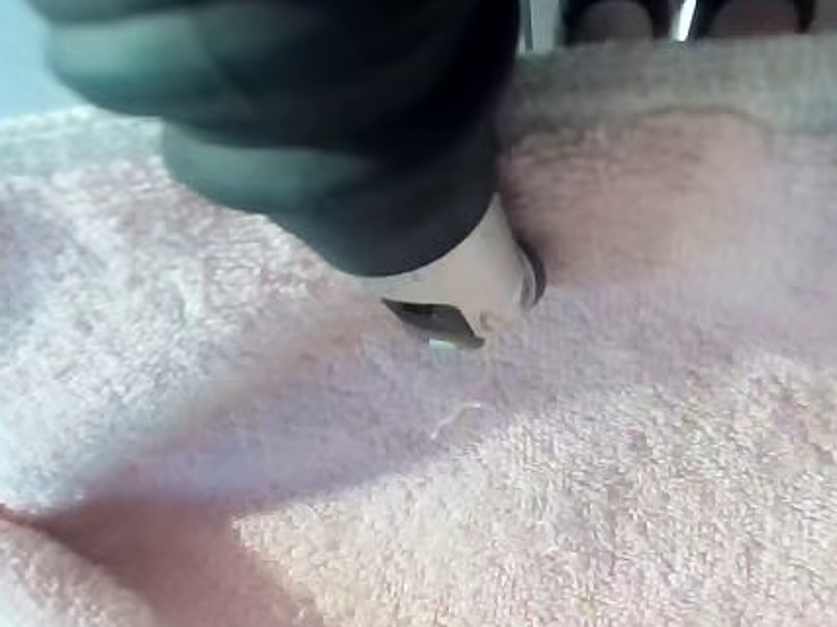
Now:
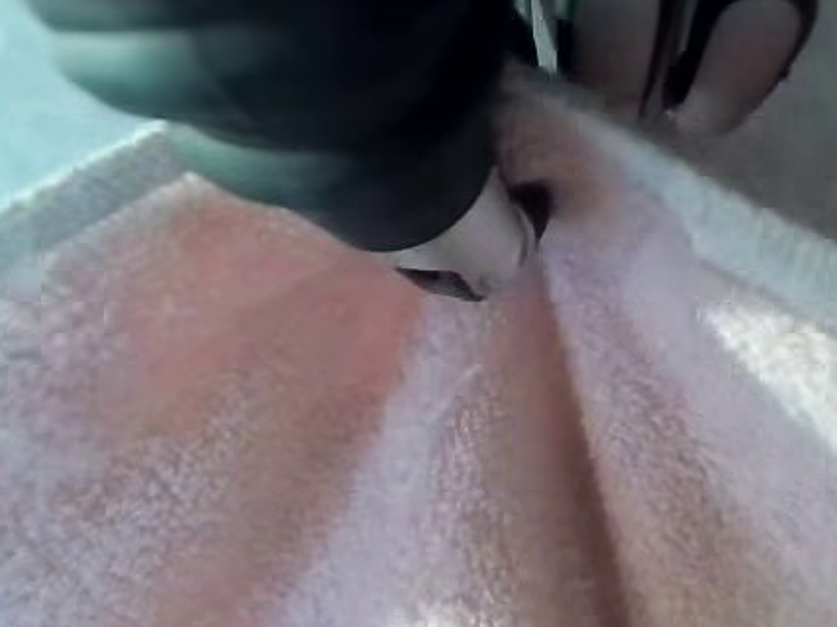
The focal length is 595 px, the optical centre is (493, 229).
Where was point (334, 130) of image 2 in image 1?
on the gripper
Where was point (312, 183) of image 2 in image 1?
on the gripper
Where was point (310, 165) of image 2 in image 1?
on the gripper
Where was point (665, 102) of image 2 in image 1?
moved
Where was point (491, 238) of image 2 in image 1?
moved
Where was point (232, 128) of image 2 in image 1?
on the gripper
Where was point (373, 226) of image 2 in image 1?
on the gripper
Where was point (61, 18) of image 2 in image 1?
on the gripper
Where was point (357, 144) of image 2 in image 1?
on the gripper
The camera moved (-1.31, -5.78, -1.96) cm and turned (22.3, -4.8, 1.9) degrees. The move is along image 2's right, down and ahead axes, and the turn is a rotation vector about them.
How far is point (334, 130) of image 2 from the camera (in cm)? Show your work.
Match in image 1: it moves with the camera, so can't triangulate
Depth ≈ 6.3 cm
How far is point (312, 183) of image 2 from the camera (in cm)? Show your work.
Match in image 1: it moves with the camera, so can't triangulate
Depth ≈ 6.9 cm
